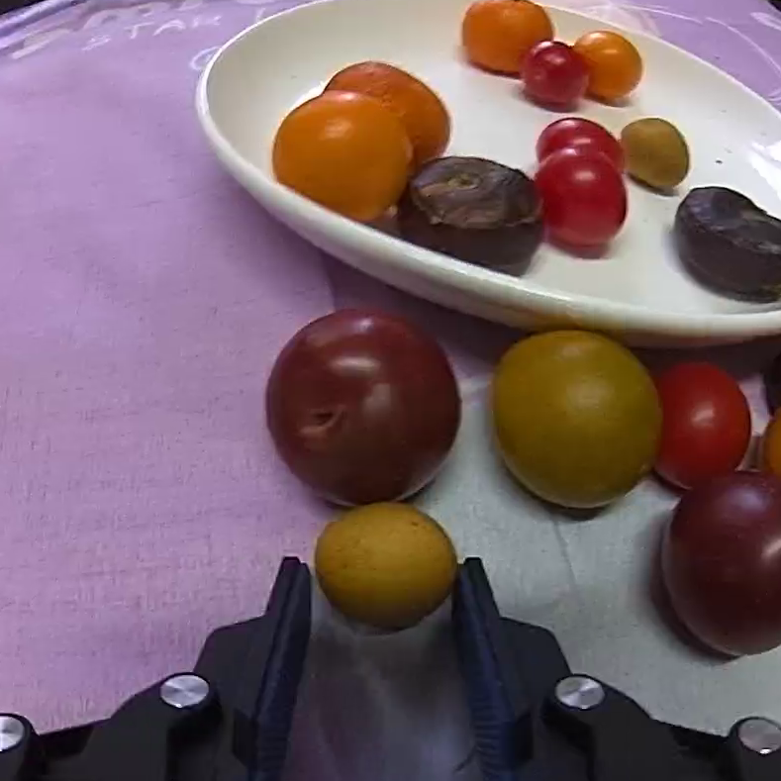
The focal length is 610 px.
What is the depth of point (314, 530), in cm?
13.3
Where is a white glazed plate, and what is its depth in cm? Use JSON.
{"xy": [760, 113], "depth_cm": 21.9}
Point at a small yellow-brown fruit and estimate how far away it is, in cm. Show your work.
Position in the image: (386, 577)
Endpoints: (318, 586), (454, 547)
Size in pixels = √((454 - 318)² + (586 - 547)²) = 141 px
Physical size ≈ 2.7 cm
Depth = focal length × physical size / size in pixels = 610 × 2.7 / 141 = 11.7 cm
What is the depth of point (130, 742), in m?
0.066
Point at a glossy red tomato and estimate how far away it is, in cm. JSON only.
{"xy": [703, 424], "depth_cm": 12.6}
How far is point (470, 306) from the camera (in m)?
0.139
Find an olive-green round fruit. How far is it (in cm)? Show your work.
Position in the image: (577, 417)
Endpoints: (576, 330), (576, 510)
Size in pixels = 510 - 330 = 180 px
Physical size ≈ 3.8 cm
Depth = focal length × physical size / size in pixels = 610 × 3.8 / 180 = 12.9 cm
